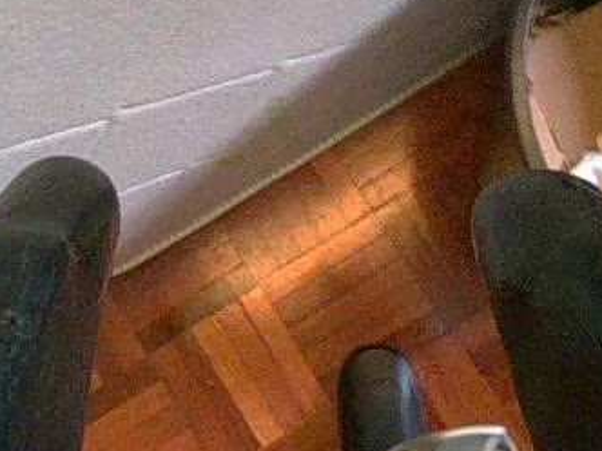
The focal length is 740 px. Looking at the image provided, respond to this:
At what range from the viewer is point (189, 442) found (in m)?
0.652

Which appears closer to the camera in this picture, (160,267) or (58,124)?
(58,124)

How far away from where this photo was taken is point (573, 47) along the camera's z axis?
0.508m

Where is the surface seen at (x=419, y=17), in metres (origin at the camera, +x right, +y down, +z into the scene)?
(0.069, -0.124, 0.435)

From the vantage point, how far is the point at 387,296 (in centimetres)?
64.9

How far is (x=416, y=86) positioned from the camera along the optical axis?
64.0cm

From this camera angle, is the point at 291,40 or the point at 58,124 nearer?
the point at 58,124

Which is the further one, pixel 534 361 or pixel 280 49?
pixel 280 49

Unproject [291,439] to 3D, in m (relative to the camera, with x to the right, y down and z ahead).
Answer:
(-0.011, 0.182, 0.644)

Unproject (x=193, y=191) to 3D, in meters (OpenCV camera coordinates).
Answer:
(-0.076, -0.024, 0.507)

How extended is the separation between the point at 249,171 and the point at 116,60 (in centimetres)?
31.3

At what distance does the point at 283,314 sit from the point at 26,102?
442mm

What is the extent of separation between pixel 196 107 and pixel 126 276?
35.8 cm

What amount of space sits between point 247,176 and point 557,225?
49.5cm

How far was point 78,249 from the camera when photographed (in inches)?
3.12

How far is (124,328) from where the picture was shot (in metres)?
0.663

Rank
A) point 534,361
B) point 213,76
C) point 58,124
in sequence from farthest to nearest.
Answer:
point 213,76
point 58,124
point 534,361

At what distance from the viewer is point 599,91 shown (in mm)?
515

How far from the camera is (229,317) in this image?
25.81 inches

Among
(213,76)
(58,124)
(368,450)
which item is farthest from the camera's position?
(368,450)

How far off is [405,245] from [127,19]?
45.8 centimetres

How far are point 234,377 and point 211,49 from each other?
0.419m

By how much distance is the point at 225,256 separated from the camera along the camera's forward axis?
660mm
